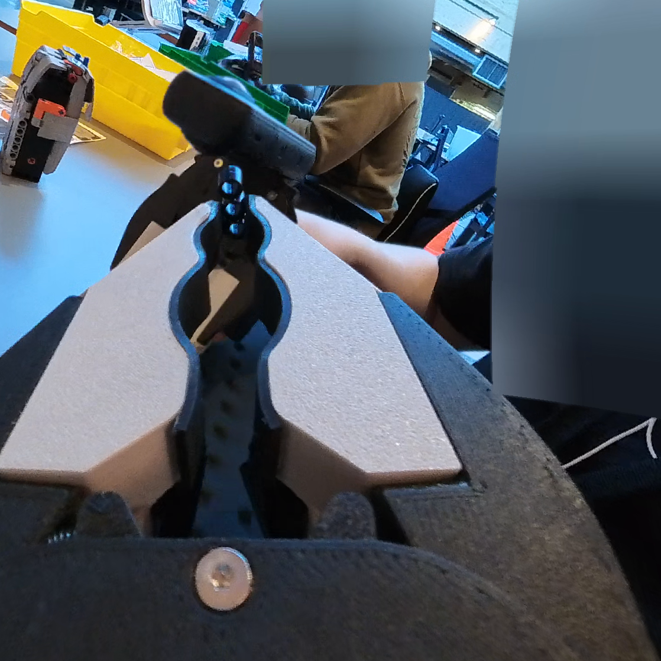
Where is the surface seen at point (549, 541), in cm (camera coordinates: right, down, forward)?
(2.4, 2.4, 6.8)

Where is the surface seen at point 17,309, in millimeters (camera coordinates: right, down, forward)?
(-201, -13, 272)

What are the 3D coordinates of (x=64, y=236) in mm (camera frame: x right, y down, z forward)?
(-224, -78, 356)

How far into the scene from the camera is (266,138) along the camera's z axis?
210mm

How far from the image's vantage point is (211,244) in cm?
11.6

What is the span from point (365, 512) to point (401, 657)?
15 mm

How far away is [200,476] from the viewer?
24.3 centimetres

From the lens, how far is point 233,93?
0.185 m

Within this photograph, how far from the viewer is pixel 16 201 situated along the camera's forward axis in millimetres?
350

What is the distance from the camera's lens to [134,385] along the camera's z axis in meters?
0.074

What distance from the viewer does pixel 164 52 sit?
90.4 centimetres

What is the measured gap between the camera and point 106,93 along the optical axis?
0.572m

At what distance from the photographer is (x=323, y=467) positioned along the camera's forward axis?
0.235ft
